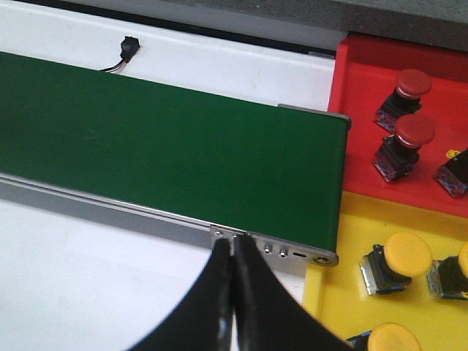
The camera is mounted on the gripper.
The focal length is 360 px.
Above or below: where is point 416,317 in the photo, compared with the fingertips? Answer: Below.
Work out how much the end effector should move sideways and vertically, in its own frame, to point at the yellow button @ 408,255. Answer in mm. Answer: Right by 138 millimeters, then down by 98 millimeters.
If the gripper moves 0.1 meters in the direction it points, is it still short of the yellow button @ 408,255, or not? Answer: Yes.
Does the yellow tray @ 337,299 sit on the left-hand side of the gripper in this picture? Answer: No.
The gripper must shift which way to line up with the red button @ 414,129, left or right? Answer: Right.
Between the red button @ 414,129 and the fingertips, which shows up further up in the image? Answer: The red button @ 414,129.
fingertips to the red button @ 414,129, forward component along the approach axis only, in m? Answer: Approx. 0.254 meters.
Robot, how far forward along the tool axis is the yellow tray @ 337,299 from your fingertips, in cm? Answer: Approx. 18.3 centimeters.
